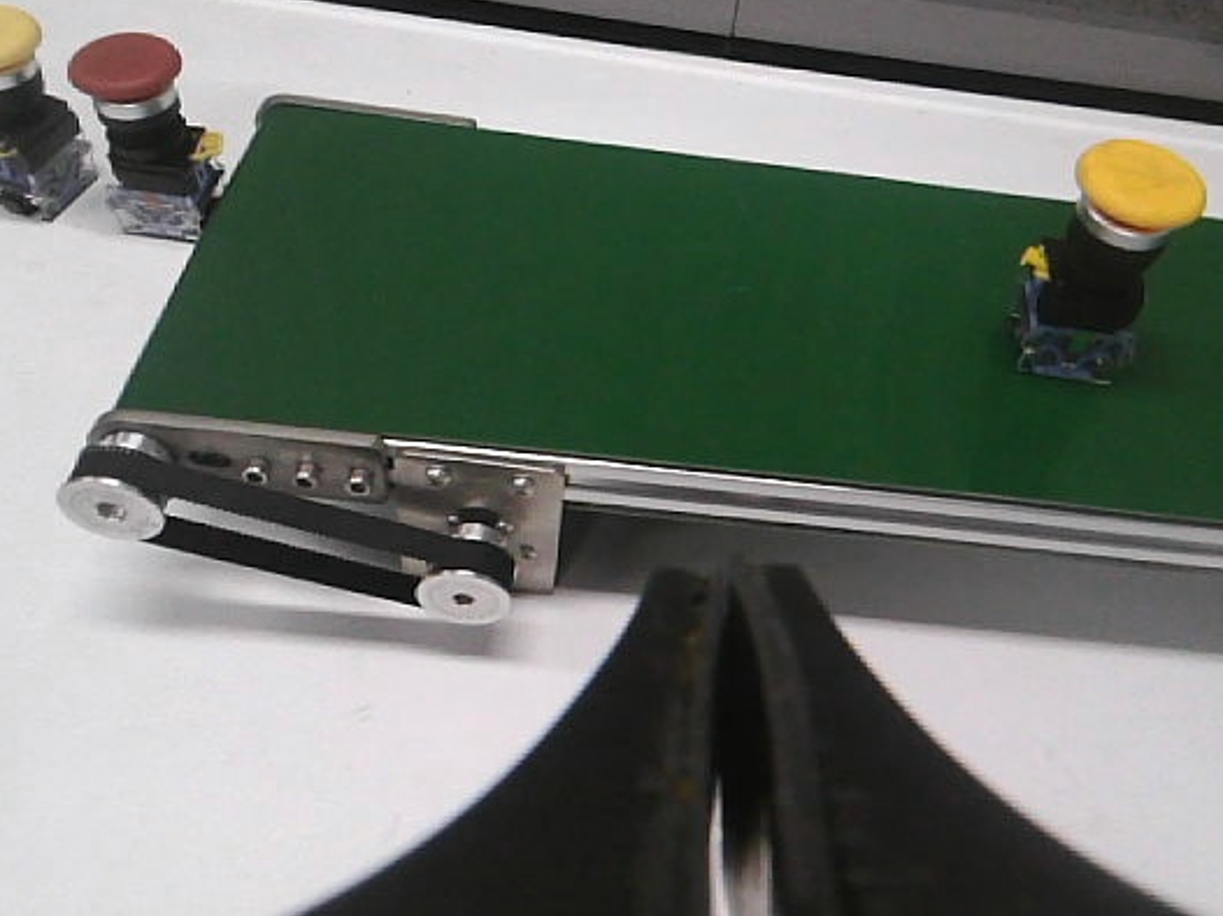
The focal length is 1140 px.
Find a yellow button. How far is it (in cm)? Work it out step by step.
Location: (1138, 187)
Endpoints: (1080, 165), (1203, 206)
Size in pixels = sqrt((1203 - 1080)^2 + (206 - 165)^2) = 130 px
Actual size ≈ 3.6 cm
Depth = focal length * actual size / size in pixels = 1140 * 3.6 / 130 = 31.6 cm
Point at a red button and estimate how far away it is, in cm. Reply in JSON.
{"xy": [126, 66], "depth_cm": 41.5}
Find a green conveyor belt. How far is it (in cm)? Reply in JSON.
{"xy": [401, 280], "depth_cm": 37.0}
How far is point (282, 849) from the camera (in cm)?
31.6
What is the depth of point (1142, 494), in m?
0.351
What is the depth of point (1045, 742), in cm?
36.9
